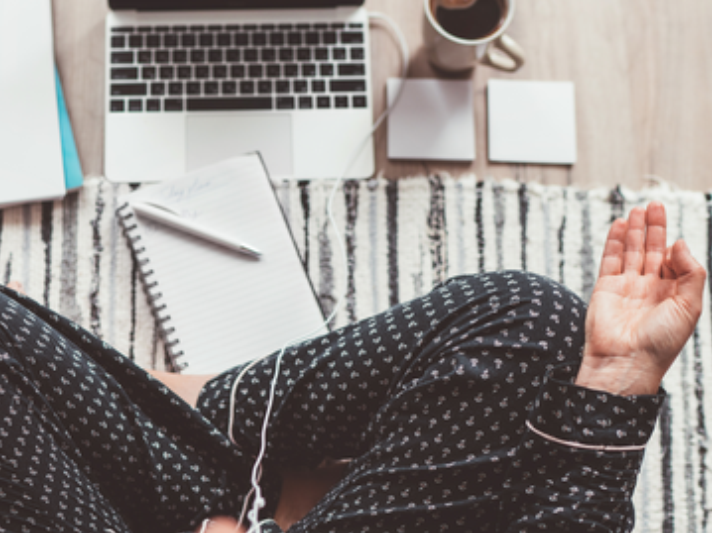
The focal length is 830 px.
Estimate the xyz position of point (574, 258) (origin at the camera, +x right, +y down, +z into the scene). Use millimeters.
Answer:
(273, -10, 1125)

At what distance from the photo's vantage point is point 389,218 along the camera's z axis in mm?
1088

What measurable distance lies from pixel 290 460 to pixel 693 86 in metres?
0.73

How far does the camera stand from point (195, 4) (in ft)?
3.33

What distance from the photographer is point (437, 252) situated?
110cm

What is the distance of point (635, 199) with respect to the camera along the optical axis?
3.73 feet

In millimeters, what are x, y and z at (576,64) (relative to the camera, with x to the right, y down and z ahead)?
(280, -262, 1144)

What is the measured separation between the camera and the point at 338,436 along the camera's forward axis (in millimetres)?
842

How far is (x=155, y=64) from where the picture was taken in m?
1.02

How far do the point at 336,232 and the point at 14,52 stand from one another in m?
0.47

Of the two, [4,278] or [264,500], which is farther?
[4,278]

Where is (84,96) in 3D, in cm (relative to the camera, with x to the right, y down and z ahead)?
(-35, -22, 104)

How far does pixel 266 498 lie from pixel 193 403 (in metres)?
0.13

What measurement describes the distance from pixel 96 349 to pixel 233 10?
1.55 ft

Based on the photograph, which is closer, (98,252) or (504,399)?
(504,399)

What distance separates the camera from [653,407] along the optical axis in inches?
30.2

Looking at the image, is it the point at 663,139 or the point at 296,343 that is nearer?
the point at 296,343

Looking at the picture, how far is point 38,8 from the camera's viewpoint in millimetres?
1018

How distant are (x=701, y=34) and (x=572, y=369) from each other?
604 millimetres

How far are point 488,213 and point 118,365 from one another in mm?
529

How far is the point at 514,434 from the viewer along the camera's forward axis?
783mm
